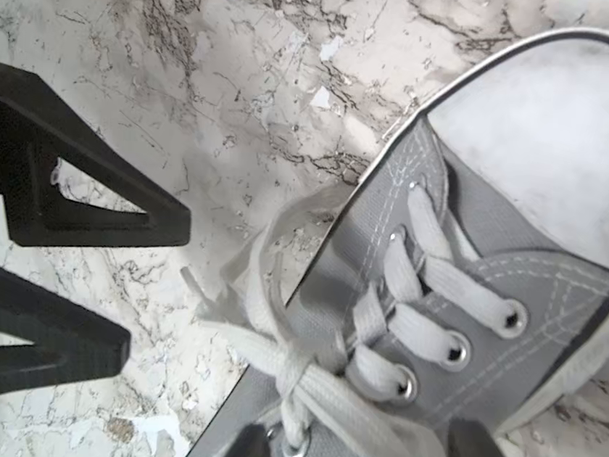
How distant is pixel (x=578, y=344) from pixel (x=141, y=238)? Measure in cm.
My estimate is 15.2 centimetres.

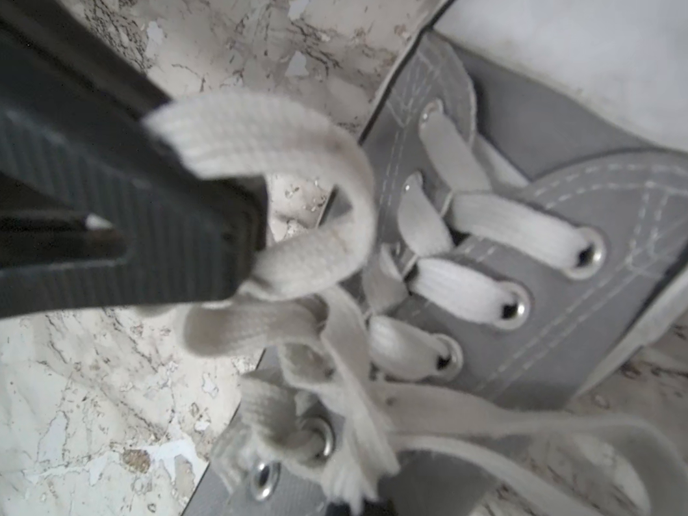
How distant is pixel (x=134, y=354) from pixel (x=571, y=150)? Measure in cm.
My estimate is 18.9 centimetres.

